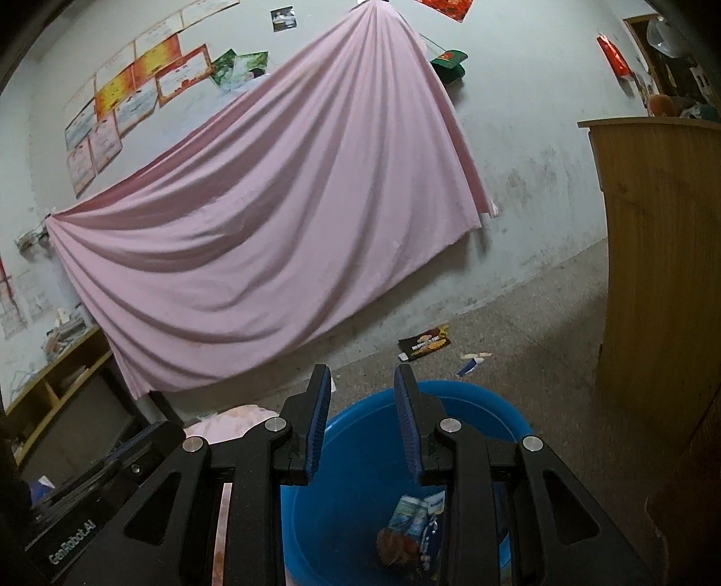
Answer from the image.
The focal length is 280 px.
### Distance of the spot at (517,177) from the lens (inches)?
About 39.8in.

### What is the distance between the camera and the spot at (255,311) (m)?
About 0.993m.

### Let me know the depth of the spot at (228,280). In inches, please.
About 38.0in.

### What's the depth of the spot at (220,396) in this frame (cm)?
About 118.9cm.

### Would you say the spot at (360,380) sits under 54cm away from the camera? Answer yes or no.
No.

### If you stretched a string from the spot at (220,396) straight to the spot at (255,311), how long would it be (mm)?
About 559mm.

